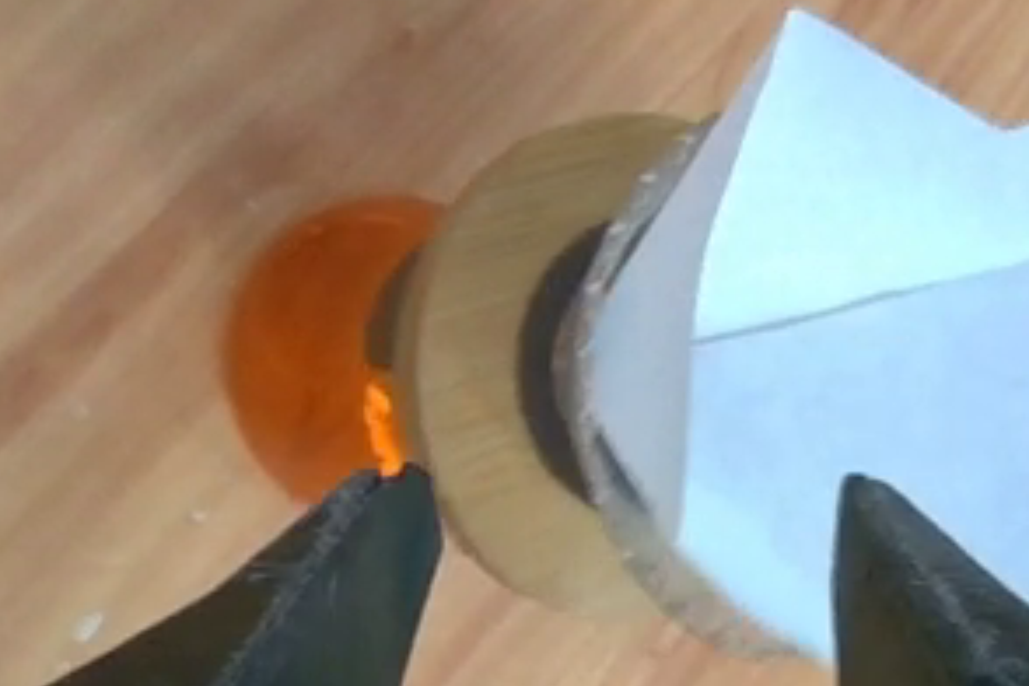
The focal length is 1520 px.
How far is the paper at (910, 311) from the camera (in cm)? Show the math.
Physical size ≈ 8.3 cm
Endpoints: (735, 608), (1020, 126)
Size in the image = sqrt((1020 - 735)^2 + (608 - 126)^2) = 560 px
Depth = focal length * physical size / size in the image = 1520 * 8.3 / 560 = 22.5 cm
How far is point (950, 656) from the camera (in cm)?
9.7
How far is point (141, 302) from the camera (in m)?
0.386
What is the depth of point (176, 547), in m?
0.391
